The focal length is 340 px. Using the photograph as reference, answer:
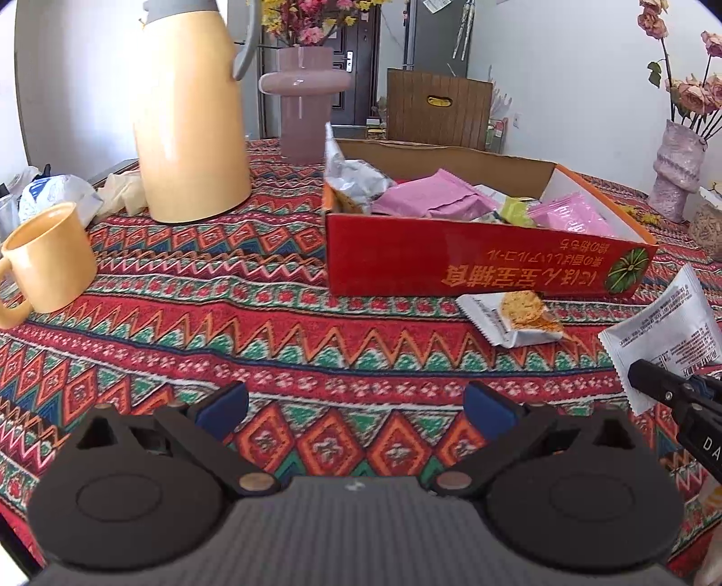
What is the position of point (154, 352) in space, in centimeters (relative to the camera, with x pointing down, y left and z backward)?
(3.6, 14.0, -20.2)

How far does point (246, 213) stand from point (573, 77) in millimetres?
1524

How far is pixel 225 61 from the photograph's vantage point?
0.27m

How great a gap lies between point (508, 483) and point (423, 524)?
0.02 m

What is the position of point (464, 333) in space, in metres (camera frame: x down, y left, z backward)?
(0.023, -0.076, -0.231)

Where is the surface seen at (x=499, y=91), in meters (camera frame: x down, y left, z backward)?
(-1.422, -0.966, -1.816)

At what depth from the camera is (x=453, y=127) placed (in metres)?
1.09

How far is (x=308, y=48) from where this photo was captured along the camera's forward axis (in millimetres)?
399

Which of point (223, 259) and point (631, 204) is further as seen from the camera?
point (631, 204)

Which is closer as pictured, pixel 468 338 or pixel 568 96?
pixel 468 338

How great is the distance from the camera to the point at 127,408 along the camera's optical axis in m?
0.16

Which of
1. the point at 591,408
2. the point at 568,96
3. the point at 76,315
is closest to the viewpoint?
the point at 591,408

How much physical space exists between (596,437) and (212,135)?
15.30 inches

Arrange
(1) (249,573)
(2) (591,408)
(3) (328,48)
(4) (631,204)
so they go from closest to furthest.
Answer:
(1) (249,573), (2) (591,408), (3) (328,48), (4) (631,204)

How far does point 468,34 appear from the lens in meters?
2.15

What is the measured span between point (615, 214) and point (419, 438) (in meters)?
0.34

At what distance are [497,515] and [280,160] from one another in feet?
1.91

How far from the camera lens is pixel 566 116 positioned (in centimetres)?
113.1

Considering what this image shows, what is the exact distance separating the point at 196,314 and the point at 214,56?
0.27 m

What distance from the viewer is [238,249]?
0.30 metres

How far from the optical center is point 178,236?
1.069 feet

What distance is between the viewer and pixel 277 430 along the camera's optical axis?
0.17 m

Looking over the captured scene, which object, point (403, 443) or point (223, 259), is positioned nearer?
point (403, 443)
